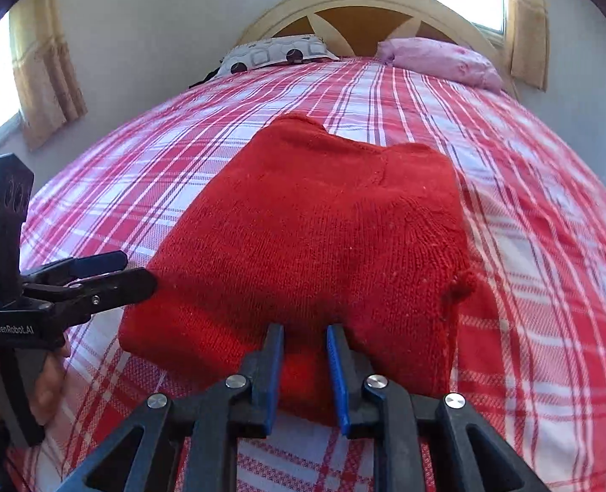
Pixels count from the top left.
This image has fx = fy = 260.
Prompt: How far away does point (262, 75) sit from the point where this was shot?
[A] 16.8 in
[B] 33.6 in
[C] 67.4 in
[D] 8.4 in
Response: [B] 33.6 in

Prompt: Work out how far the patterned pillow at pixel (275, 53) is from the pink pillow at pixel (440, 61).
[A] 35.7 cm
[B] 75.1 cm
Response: [B] 75.1 cm

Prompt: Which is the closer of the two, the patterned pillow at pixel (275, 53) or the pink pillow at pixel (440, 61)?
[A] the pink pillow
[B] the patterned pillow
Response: [A] the pink pillow

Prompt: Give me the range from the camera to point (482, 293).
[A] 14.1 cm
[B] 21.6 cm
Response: [A] 14.1 cm

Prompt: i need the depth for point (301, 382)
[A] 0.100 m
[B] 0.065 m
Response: [A] 0.100 m

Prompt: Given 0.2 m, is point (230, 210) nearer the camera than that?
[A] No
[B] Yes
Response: [B] Yes

